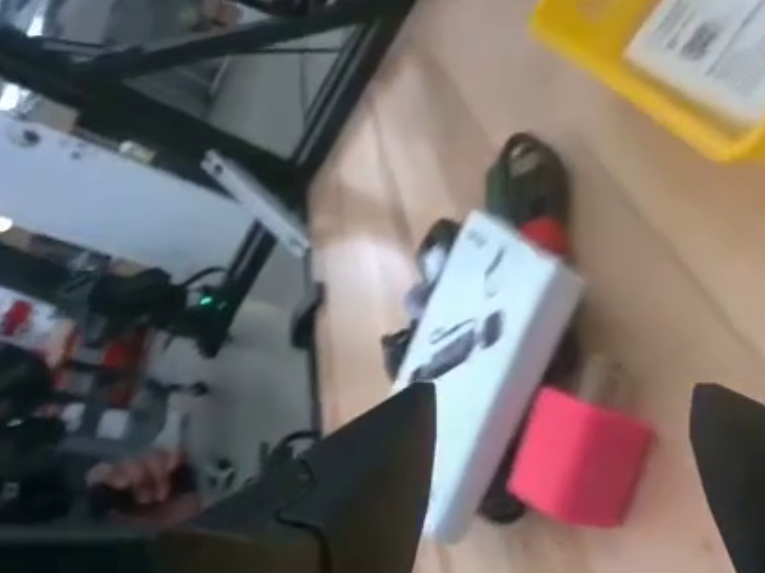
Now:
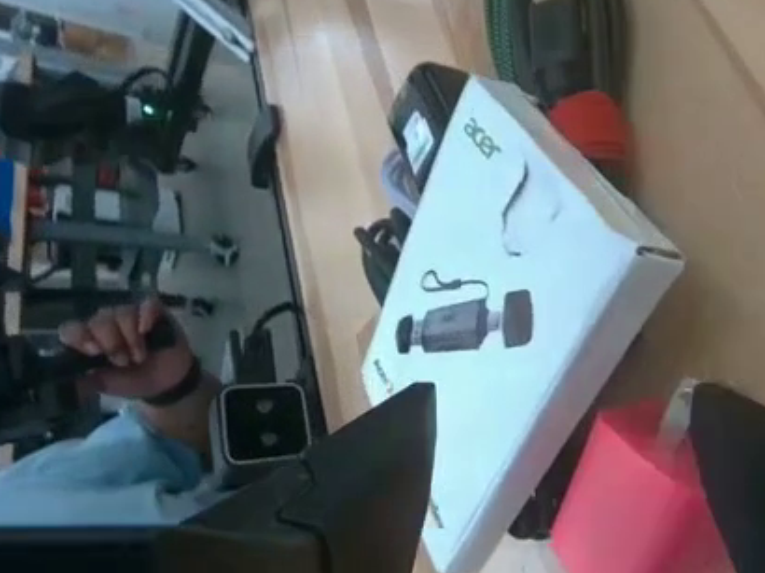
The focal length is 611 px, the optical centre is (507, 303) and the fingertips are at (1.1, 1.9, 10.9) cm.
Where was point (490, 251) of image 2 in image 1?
[477, 298]
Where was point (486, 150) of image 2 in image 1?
[478, 244]
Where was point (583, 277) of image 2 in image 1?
[529, 289]
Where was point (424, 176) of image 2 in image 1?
[437, 278]
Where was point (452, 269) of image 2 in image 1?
[451, 322]
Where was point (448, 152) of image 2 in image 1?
[455, 253]
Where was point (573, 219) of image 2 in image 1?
[524, 262]
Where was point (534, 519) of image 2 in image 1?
[502, 497]
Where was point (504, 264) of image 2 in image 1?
[486, 303]
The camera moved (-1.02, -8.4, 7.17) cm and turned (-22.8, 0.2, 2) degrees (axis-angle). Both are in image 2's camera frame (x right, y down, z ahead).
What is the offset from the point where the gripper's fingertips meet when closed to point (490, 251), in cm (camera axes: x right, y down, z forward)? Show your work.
In image 1: (477, 298)
Lens distortion: small
Without the rotation = (477, 298) rotated by (22.8, -0.2, -2) degrees = (467, 42)
Parallax in y = 42 − 251 = -209 px
Pixels from centre = 42 − 303 = -261 px
Depth = (focal length × move down − pixels from centre × move ahead) ÷ parallax = (611 × (-8.4) − (-261) × 7.17) ÷ (-209) = (-5132.4 − (-1871.37)) ÷ (-209) = -3261.03 ÷ (-209) = 15.6 cm
Right of the camera = (x − centre x) × depth ÷ focal length = (490 − 507) × 15.6 ÷ 611 = -0.4 cm
Down from the camera = (y − centre y) × depth ÷ focal length = (251 − 303) × 15.6 ÷ 611 = -1.3 cm
From the fingertips = (right, down, depth) − fingertips = (-0.4, -1.3, 15.6) − (1.1, 1.9, 10.9) = (-1.5, -3.2, 4.7) cm
Between the fingers? no
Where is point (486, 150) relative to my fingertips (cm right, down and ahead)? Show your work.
In image 1: (478, 244)
Lens distortion: small
Without the rotation = (478, 244) rotated by (22.8, -0.2, -2) degrees = (465, -25)
Parallax in y = -25 − 150 = -175 px
Pixels from centre = -25 − 303 = -328 px
Depth = (focal length × move down − pixels from centre × move ahead) ÷ parallax = (611 × (-8.4) − (-328) × 7.17) ÷ (-175) = (-5132.4 − (-2351.76)) ÷ (-175) = -2780.64 ÷ (-175) = 15.9 cm
Right of the camera = (x − centre x) × depth ÷ focal length = (486 − 507) × 15.9 ÷ 611 = -0.5 cm
Down from the camera = (y − centre y) × depth ÷ focal length = (150 − 303) × 15.9 ÷ 611 = -4.0 cm
From the fingertips = (right, down, depth) − fingertips = (-0.5, -4.0, 15.9) − (1.1, 1.9, 10.9) = (-1.6, -5.9, 5.0) cm
Between the fingers? no
